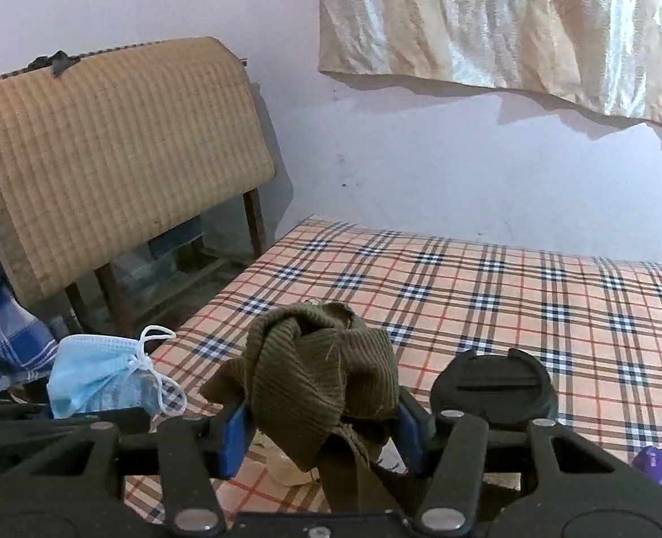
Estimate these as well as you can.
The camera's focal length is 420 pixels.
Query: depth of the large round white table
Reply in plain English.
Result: I don't see the large round white table anywhere in the frame.
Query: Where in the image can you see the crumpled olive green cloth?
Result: (323, 381)
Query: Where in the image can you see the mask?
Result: (102, 375)
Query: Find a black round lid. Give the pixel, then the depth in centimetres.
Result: (493, 381), 24.2 cm
